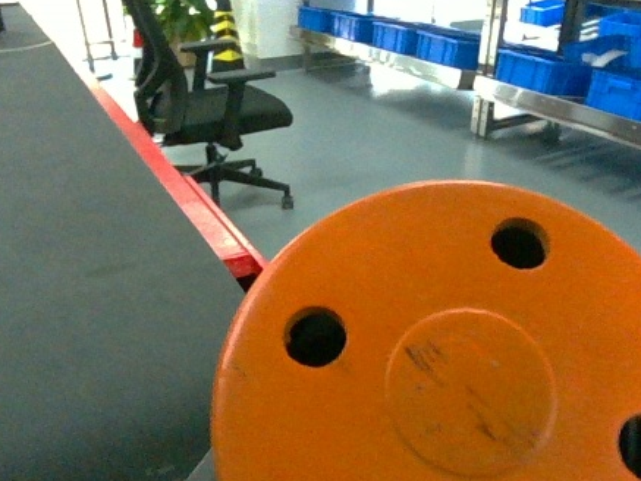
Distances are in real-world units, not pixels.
distance between the point at (140, 245) and the point at (536, 321): 56 centimeters
